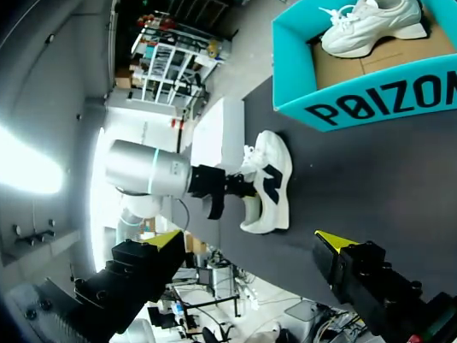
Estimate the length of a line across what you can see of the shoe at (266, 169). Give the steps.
Real size ≈ 27.8 cm
Opposite edges: (266, 131), (266, 233)
Size in the image = 233 - 131 = 102 px
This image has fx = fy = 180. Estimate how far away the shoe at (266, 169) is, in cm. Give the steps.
Distance from the camera = focal length * real size / size in the image = 180 * 27.8 / 102 = 49.1 cm
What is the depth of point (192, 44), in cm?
264.5
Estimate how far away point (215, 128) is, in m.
0.71
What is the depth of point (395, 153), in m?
0.26
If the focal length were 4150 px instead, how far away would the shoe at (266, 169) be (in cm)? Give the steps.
Distance from the camera = focal length * real size / size in the image = 4150 * 27.8 / 102 = 1131.1 cm
